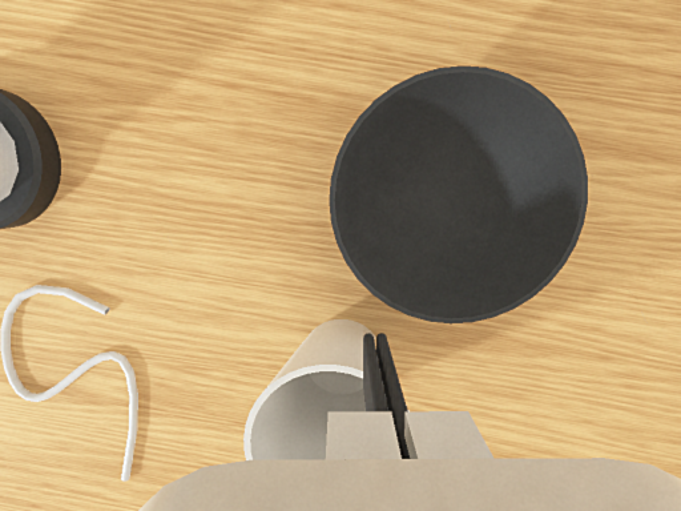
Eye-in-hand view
**Question:** How far away from the viewer does the bowl seen at <458, 194> sit (m)? Format: JSON
**Answer:** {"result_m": 0.264}

**Question:** What's the camera depth reading for the spot at pixel <483, 314> (m)? Format: JSON
**Answer:** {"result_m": 0.230}

**Question:** What distance separates the spot at pixel <511, 318> from the bowl seen at <458, 194> (m)? Format: JSON
**Answer:** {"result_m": 0.088}

**Question:** Straight-line distance, the spot at pixel <29, 4> to the spot at pixel <676, 342> (m)? Format: JSON
**Answer:** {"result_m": 0.457}

**Question:** What is the depth value of the spot at pixel <511, 318> (m)? Format: JSON
**Answer:** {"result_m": 0.279}

**Question:** Need depth of the spot at pixel <676, 342> from the camera. Use m. Format: JSON
**Answer:** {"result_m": 0.276}

**Question:** I'd like the distance from the camera to the spot at pixel <29, 4>. Use m. Format: JSON
**Answer:** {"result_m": 0.264}

